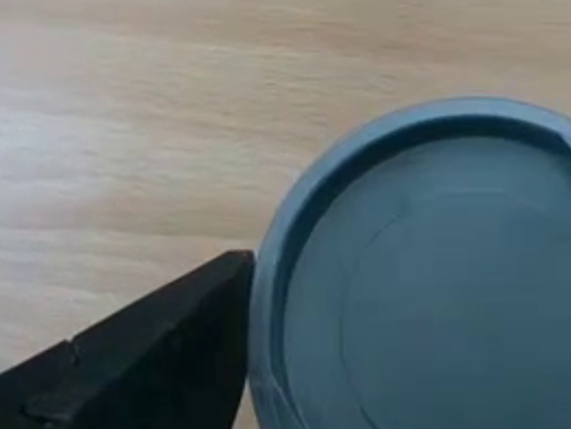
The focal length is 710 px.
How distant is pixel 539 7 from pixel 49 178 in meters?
0.17

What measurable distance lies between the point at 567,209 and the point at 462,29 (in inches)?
4.48

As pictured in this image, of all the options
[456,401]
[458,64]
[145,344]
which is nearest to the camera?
[145,344]

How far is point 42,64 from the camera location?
0.852 feet

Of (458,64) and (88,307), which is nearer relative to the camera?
(458,64)

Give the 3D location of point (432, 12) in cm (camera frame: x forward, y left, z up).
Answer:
(20.5, -4.4, 6.1)

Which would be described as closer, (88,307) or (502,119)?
(502,119)

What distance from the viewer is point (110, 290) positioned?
0.23m

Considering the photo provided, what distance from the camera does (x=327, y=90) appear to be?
0.706ft

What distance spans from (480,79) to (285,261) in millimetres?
114

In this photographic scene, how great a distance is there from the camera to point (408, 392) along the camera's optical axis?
0.10m

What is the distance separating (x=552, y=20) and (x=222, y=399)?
0.15 metres

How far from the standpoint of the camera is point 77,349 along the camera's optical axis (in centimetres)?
7.9

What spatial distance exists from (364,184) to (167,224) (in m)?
0.13

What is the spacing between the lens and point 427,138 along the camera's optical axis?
0.355ft

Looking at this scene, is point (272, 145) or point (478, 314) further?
point (272, 145)

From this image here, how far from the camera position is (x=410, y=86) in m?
0.20

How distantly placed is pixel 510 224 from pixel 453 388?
0.083 ft

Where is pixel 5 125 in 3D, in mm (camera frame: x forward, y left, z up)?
(261, 95, 31)

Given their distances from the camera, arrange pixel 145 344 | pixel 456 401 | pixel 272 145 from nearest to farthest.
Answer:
pixel 145 344 < pixel 456 401 < pixel 272 145

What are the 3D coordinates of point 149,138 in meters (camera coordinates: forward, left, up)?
(0.238, 0.043, 0.025)

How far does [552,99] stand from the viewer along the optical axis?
187 millimetres

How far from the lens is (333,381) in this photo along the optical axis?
0.11 meters
